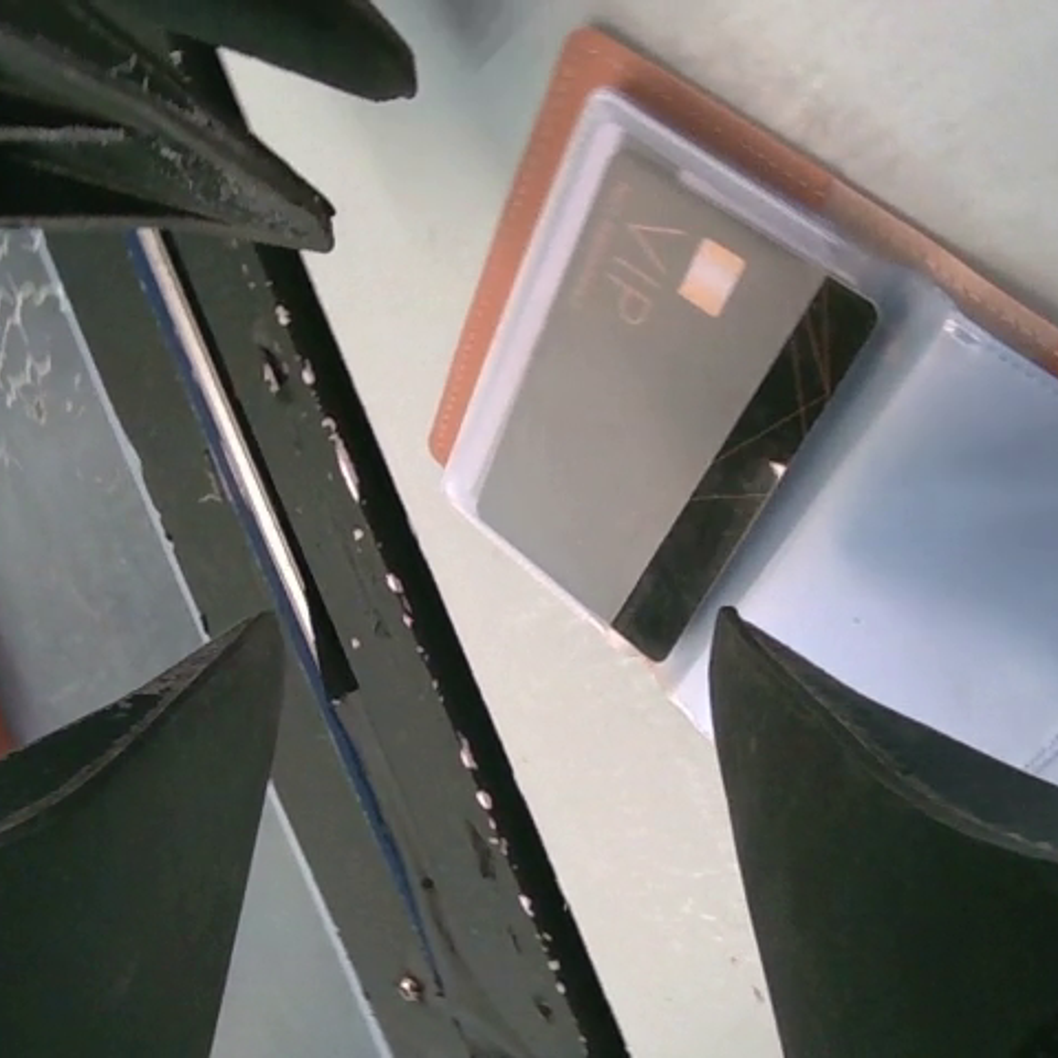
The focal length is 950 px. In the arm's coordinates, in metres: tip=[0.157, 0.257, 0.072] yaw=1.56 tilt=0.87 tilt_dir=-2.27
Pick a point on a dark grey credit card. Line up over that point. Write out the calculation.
Dark grey credit card: pixel (653, 428)
Where the gripper would land: (662, 549)
Error right in the image ~ -0.003 m
Error up in the image ~ 0.023 m
Image right, in the arm's axes = (cos(yaw), sin(yaw)) = (cos(1.56), sin(1.56)) = (0.011, 1.000)
Image up, in the arm's axes = (-sin(yaw), cos(yaw)) = (-1.000, 0.011)
Move = error right * image right + error up * image up = -0.003 * (0.011, 1.000) + 0.023 * (-1.000, 0.011) = (-0.023, -0.003) m
New position = tip + move = (0.157, 0.257) + (-0.023, -0.003) = (0.134, 0.254) m
Length of the move = sqrt((-0.023)**2 + (-0.003)**2) = 0.023 m
Lined up to begin with (within 0.02 m)? 0.023 >= 0.02, so no
